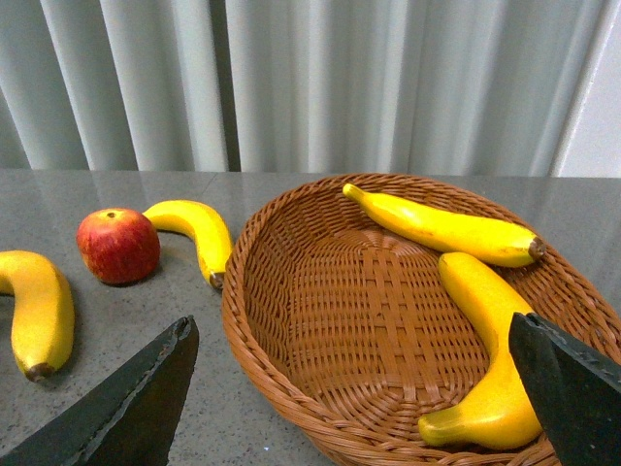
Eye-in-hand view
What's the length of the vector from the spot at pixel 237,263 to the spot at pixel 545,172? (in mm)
575 mm.
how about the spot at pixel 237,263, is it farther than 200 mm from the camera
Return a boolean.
True
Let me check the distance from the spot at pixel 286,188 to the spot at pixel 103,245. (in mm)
293 mm.
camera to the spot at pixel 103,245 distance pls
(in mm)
345 mm.
